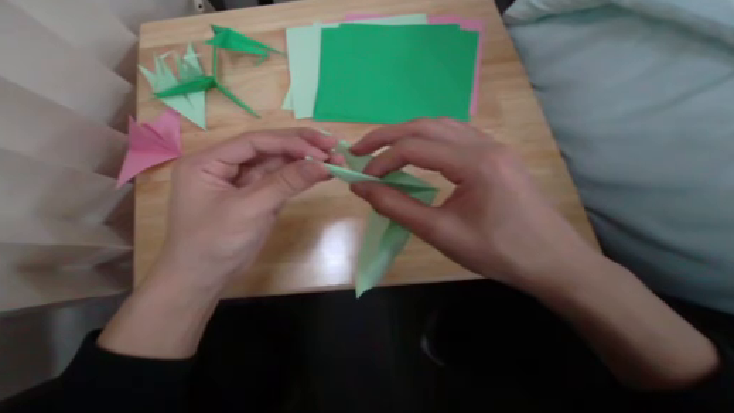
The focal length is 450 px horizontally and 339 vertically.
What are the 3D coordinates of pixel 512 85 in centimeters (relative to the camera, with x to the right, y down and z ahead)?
(14.2, -15.6, 43.9)

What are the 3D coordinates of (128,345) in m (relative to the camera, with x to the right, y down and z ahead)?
(-0.122, 0.093, 0.238)

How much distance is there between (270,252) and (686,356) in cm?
27.1

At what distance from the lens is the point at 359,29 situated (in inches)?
17.65

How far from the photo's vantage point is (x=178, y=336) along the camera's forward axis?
248 millimetres

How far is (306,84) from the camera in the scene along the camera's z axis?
0.438 m

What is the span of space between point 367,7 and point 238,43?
0.513ft

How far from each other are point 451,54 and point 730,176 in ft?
0.831

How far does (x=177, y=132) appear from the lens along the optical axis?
0.429m

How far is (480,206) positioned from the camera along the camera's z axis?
0.754 feet

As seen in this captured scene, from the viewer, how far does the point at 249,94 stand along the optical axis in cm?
43.7

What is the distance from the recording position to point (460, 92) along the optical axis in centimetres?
43.5

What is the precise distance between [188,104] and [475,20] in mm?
322

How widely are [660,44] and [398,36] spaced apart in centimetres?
22.3

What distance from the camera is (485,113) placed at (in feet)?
1.412

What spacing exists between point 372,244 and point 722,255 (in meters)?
0.279

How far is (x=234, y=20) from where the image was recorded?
1.492 feet

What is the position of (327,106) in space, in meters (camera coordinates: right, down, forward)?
(-0.038, -0.132, 0.432)
